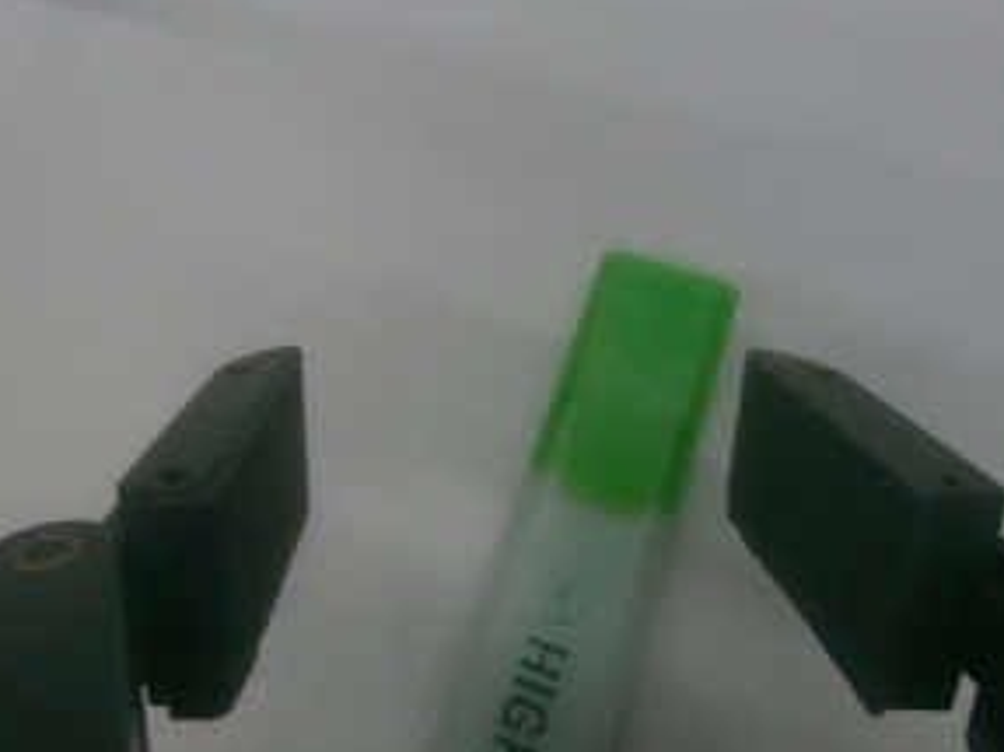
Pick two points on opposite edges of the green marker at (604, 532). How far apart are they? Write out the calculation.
True size ~ 2.2 cm
Edges: (523, 505), (666, 553)
Size in pixels = sqrt((666 - 523)**2 + (553 - 505)**2) = 151 px
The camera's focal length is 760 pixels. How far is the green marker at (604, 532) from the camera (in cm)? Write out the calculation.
Depth = focal length * true size / size in pixels = 760 * 2.2 / 151 = 11.1 cm
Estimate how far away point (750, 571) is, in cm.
12.1
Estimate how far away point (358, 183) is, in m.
0.15
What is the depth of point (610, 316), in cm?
12.1
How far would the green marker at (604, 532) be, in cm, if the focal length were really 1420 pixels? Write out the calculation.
Depth = focal length * true size / size in pixels = 1420 * 2.2 / 151 = 20.7 cm
